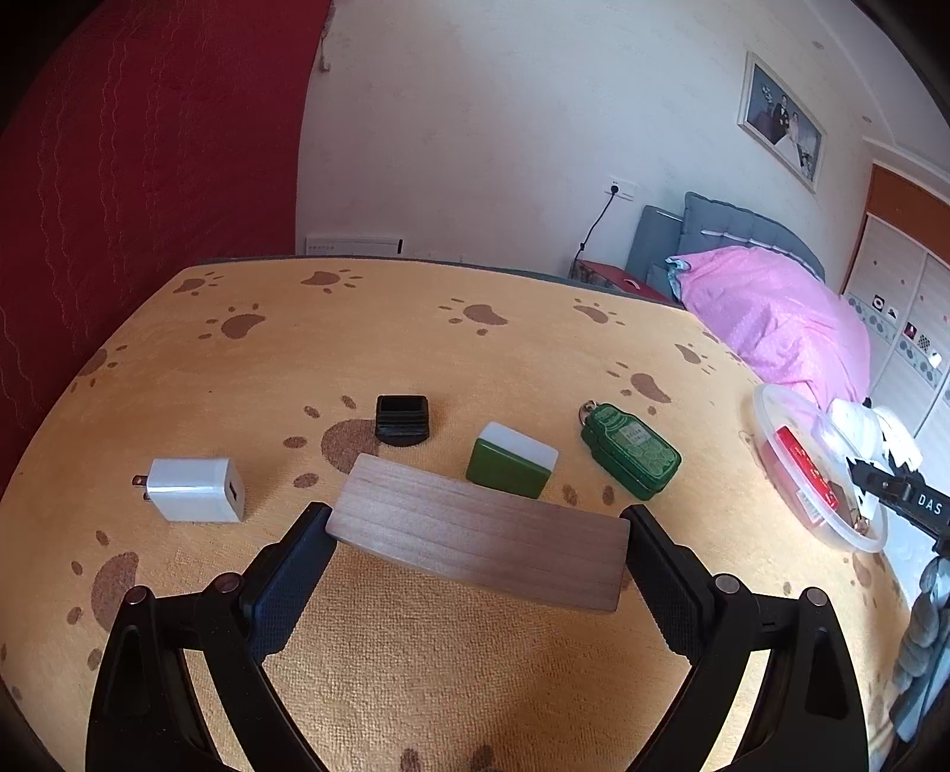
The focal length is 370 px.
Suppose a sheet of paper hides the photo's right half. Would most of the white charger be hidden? No.
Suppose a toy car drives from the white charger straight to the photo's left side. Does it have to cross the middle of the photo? No.
